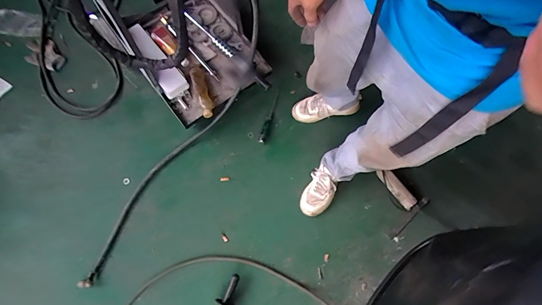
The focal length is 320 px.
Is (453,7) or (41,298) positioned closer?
(453,7)

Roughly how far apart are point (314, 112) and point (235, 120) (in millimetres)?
319

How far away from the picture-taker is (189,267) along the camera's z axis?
113.0cm

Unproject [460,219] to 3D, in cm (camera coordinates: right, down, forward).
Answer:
(70.3, 24.8, 118.4)

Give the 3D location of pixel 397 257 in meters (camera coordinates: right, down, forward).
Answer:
(0.463, 0.383, 1.163)

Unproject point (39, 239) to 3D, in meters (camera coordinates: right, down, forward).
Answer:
(-0.841, 0.315, 1.158)

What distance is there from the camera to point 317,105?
4.084 feet

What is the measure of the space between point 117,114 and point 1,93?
669mm

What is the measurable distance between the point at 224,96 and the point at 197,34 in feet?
1.043

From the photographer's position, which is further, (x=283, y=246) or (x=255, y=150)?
(x=255, y=150)

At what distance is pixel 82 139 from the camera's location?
1.304m

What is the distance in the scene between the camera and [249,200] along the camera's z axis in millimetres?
1215

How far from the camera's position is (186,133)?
50.57 inches

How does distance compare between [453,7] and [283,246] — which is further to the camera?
[283,246]

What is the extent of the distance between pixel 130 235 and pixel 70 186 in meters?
0.312

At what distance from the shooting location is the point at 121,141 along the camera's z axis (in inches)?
52.97

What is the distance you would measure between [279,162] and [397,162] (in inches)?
23.67

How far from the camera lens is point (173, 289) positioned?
1.105 metres

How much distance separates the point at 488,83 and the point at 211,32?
1.098 meters

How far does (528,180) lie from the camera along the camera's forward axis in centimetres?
112.0

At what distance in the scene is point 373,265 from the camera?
1.156 meters
